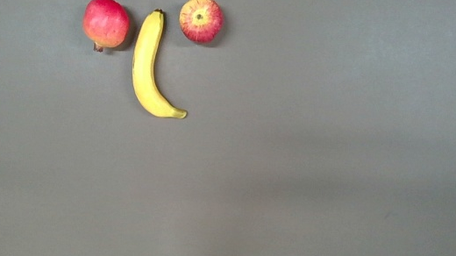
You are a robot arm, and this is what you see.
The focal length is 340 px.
The apple near (202, 19) has a width of 2.8 in.
The Euclidean distance from the apple near (202, 19) to the banana near (153, 102) measures 6.4 in.
